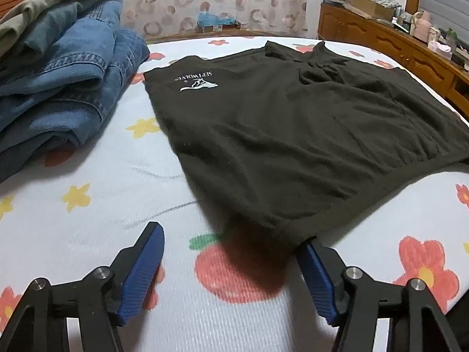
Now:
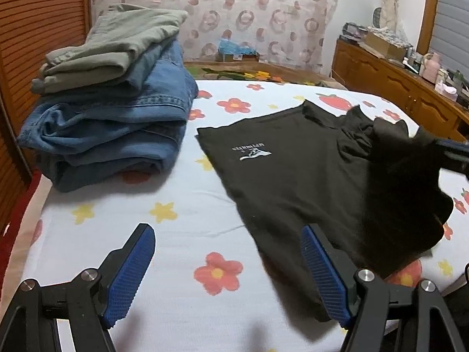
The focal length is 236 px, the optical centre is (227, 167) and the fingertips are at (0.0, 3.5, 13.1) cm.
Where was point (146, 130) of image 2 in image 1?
[56, 98]
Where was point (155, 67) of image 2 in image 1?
[72, 27]
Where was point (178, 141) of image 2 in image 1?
[99, 107]
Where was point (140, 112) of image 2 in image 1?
[45, 78]
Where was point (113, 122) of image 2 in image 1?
[20, 95]
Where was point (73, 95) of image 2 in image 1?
out of view
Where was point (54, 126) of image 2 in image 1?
out of view
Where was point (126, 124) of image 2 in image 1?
[31, 94]
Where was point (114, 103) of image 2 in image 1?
[24, 75]
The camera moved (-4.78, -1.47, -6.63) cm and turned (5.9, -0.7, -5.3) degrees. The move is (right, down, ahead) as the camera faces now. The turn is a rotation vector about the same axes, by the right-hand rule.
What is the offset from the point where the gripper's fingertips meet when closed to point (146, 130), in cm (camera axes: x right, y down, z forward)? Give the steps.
In image 1: (56, 98)
Lens distortion: too large to triangulate
Depth by eye ≈ 21.7 cm
Right of the camera ≈ -7.9 cm
Down from the camera ≈ -3.6 cm
Offset = (right, down, depth) - fingertips = (-7.9, -3.6, 21.7) - (0.0, 3.5, 13.1) = (-7.9, -7.1, 8.6) cm
Between the fingers? no
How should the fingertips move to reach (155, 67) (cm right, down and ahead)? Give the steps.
In image 1: (72, 27)
Lens distortion: too large to triangulate
Depth by eye ≈ 22.9 cm
Right of the camera ≈ -7.8 cm
Down from the camera ≈ -10.8 cm
Offset = (right, down, depth) - fingertips = (-7.8, -10.8, 22.9) - (0.0, 3.5, 13.1) = (-7.8, -14.3, 9.8) cm
Between the fingers? no
